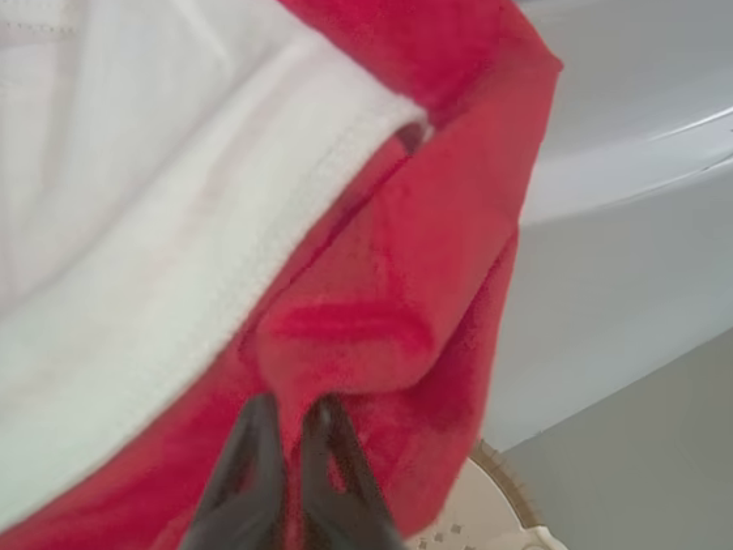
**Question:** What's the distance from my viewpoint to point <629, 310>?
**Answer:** Around 32cm

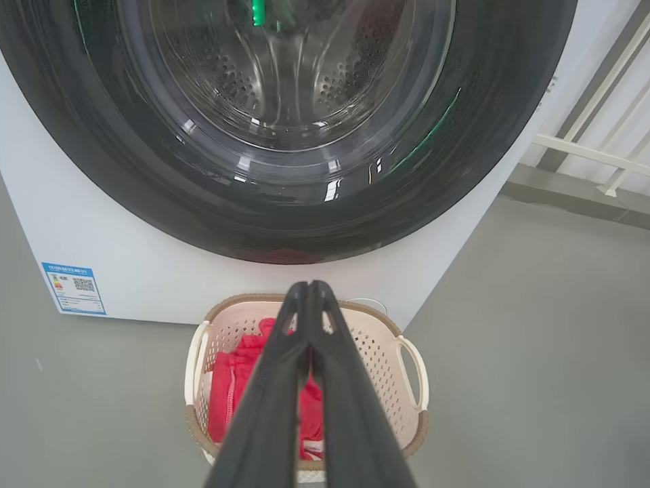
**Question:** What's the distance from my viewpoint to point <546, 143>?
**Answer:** Around 144cm

